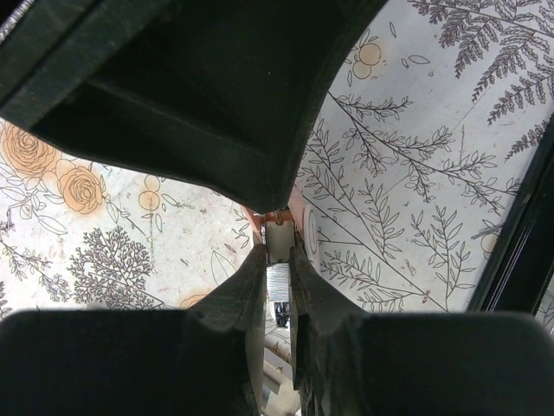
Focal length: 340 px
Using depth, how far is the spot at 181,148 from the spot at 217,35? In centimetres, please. 3.6 centimetres
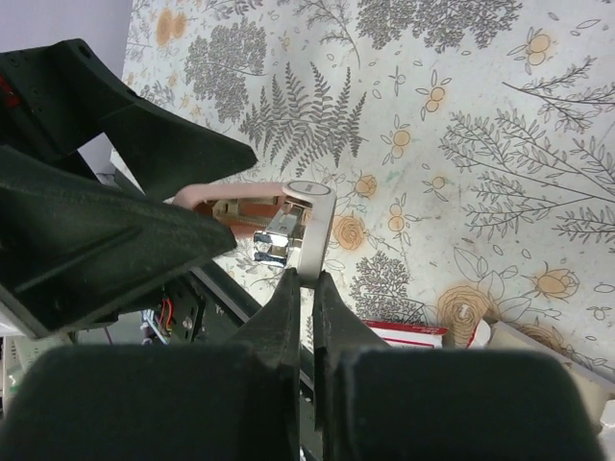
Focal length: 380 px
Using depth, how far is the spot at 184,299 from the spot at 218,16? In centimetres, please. 32.9 centimetres
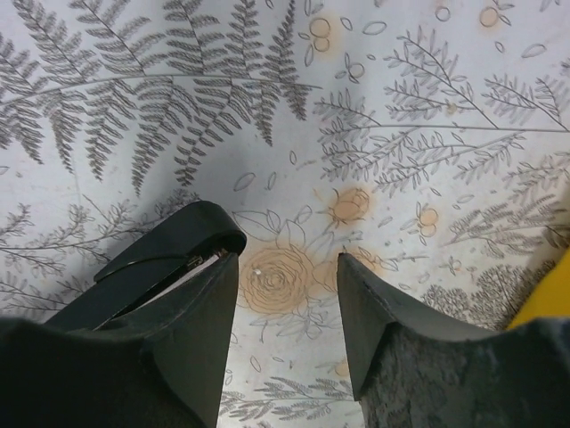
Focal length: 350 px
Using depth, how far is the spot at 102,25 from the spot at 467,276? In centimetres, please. 22.3 centimetres
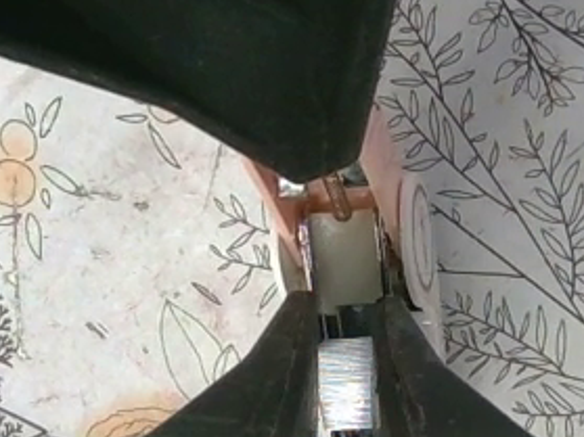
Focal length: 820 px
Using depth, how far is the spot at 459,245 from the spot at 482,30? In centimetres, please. 4.5 centimetres
